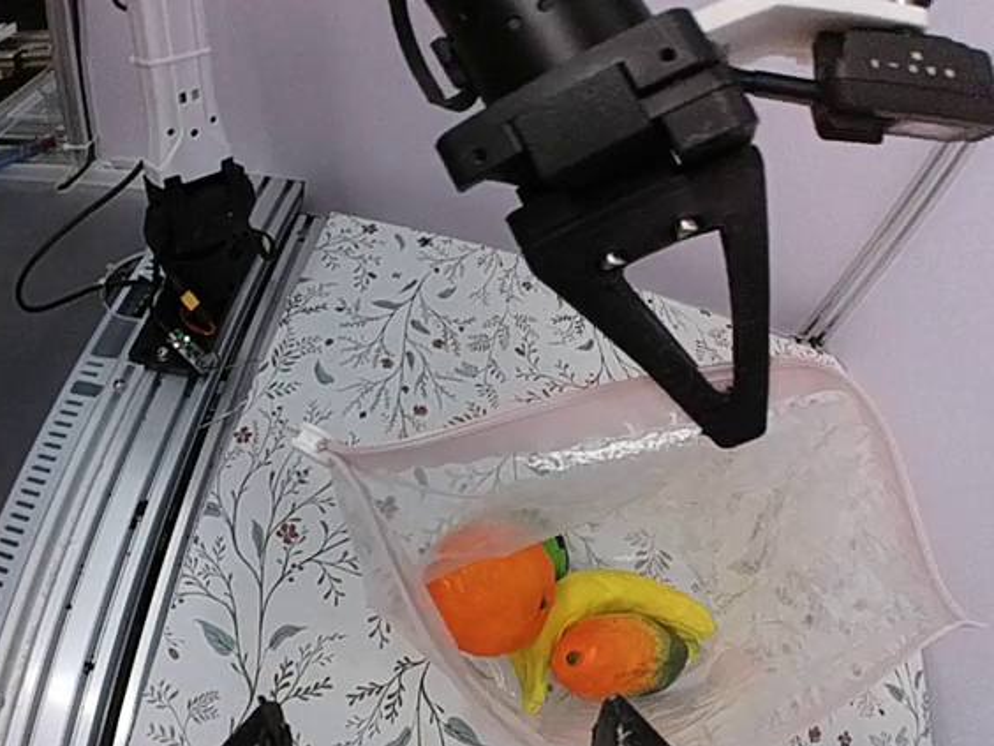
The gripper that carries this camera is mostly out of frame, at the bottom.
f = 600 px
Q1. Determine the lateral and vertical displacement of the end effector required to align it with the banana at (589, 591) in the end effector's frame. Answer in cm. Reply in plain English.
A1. Move 9.1 centimetres to the right and 14.6 centimetres down.

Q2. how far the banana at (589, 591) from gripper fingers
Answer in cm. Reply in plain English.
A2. 26.2 centimetres in a straight line.

